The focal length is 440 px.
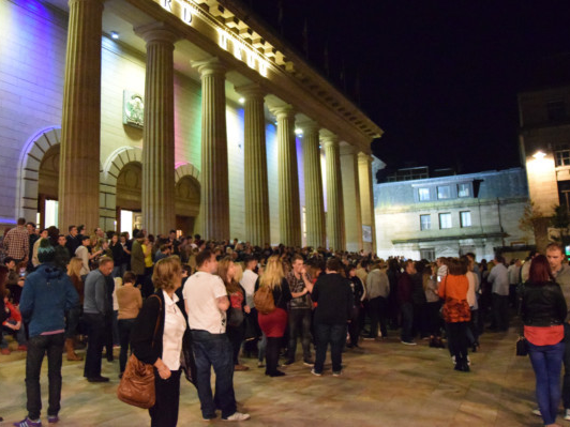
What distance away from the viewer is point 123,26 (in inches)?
718

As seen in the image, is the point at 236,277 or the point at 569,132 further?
the point at 569,132

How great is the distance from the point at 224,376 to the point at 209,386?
0.83 ft

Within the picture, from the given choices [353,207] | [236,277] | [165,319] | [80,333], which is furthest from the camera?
[353,207]

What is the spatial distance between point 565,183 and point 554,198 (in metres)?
1.48

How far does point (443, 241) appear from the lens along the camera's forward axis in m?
43.3

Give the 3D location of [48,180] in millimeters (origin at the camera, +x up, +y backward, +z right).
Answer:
(1269, -16664, -9025)

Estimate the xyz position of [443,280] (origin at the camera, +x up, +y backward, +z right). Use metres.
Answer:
(-1.25, -8.26, 2.92)

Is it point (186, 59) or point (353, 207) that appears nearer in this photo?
point (186, 59)

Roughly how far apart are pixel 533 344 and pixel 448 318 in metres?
2.75

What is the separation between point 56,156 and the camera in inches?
663

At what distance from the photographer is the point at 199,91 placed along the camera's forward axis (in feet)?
78.1

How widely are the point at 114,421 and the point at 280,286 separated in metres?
3.16

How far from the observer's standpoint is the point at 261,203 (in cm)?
2192

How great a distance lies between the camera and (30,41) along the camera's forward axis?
51.8 feet

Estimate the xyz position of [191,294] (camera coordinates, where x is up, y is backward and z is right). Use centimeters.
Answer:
(-92, -498, -106)

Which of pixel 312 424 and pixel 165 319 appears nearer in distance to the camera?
pixel 165 319

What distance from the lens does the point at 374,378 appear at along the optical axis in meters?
7.05

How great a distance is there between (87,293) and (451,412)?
18.1 ft

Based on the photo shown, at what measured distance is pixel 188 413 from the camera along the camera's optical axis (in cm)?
542

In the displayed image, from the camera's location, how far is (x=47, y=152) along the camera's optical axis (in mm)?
16370

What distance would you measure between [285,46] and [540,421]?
74.1 feet

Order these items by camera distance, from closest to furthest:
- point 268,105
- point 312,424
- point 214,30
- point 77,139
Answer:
1. point 312,424
2. point 77,139
3. point 214,30
4. point 268,105
